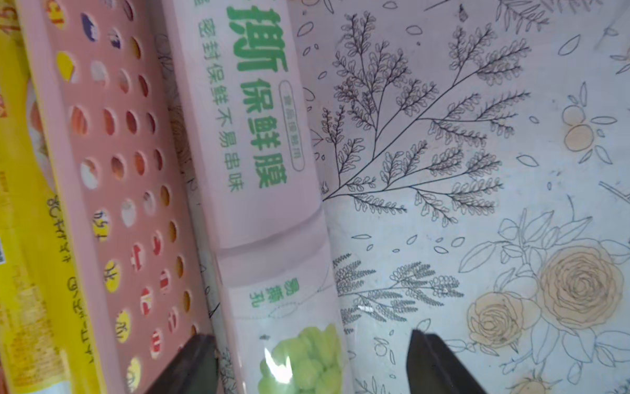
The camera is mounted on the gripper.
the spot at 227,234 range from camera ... 12.5 cm
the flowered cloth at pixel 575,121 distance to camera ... 16.0 cm
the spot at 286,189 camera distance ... 12.8 cm
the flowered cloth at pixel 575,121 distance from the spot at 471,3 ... 6.9 cm
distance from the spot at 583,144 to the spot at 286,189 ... 13.9 cm
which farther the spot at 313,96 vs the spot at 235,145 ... The spot at 313,96
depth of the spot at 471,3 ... 15.3 cm
